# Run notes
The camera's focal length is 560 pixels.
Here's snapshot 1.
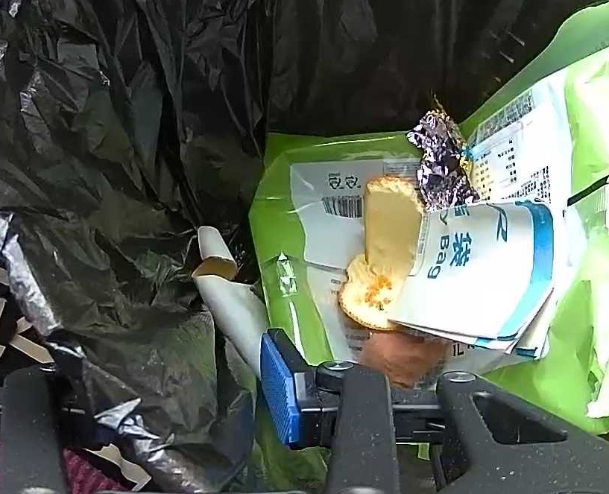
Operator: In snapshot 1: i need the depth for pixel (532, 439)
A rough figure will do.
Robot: 8 centimetres.
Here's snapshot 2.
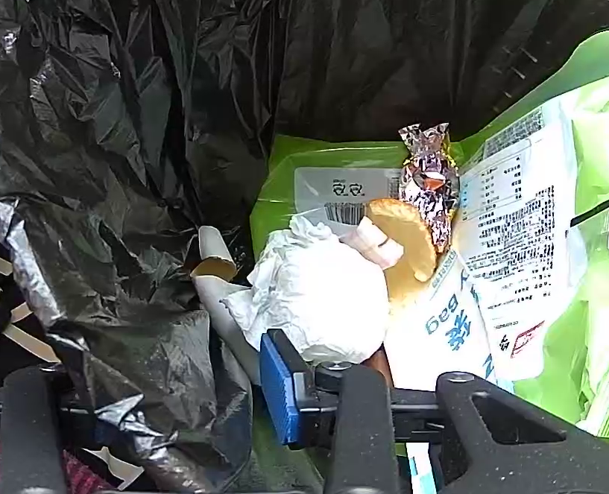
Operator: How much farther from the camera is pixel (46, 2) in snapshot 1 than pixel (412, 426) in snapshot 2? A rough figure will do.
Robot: 3 centimetres.
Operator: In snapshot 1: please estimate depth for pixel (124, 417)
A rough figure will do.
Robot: 8 centimetres.
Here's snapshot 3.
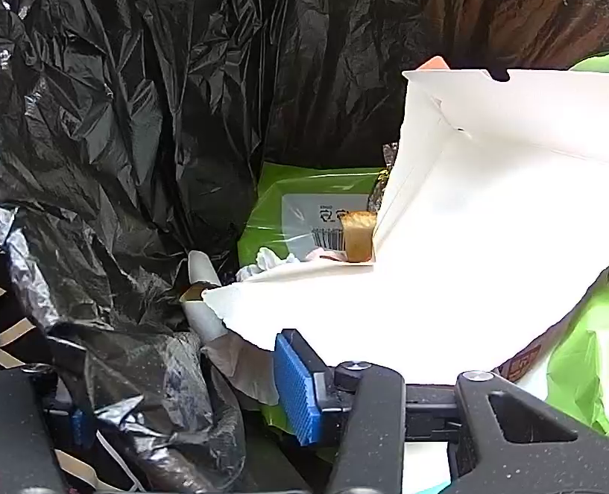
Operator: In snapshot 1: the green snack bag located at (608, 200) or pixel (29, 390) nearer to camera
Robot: Pixel (29, 390).
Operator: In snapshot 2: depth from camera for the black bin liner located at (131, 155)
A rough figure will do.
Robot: 18 centimetres.
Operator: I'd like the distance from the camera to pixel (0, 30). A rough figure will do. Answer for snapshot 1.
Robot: 11 centimetres.
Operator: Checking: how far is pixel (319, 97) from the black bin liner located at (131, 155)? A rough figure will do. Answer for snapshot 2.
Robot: 14 centimetres.
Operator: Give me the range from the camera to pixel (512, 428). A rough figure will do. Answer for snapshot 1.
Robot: 9 centimetres.
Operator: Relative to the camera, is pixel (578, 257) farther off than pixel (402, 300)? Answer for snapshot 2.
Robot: No.
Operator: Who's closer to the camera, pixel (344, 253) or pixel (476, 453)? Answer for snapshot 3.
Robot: Pixel (476, 453).
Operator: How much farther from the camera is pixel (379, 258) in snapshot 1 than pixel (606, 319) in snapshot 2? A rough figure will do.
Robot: 11 centimetres.
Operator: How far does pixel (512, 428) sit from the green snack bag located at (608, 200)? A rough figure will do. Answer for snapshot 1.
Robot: 13 centimetres.
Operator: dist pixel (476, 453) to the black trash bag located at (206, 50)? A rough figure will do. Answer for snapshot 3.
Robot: 20 centimetres.
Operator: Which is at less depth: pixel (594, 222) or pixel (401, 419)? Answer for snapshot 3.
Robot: Pixel (401, 419).
